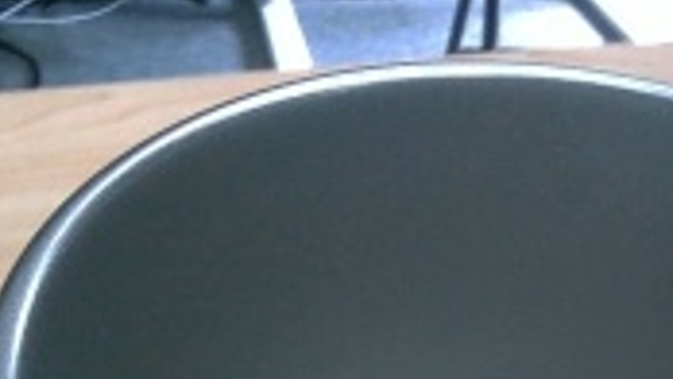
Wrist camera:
Q: Need depth of the spot at [636, 32] from the camera.
A: 1.75 meters
Q: Need depth of the spot at [543, 338] from the camera.
A: 0.11 meters
Q: Need depth of the spot at [516, 249] from the camera.
A: 0.10 meters
Q: Need depth of the spot at [566, 9] from the camera.
A: 1.86 meters
Q: Need depth of the spot at [117, 79] from the camera.
A: 1.62 meters
Q: Need depth of the spot at [477, 369] from the camera.
A: 0.11 meters
Q: How much distance separates the camera from the spot at [408, 40]?
A: 1.74 meters
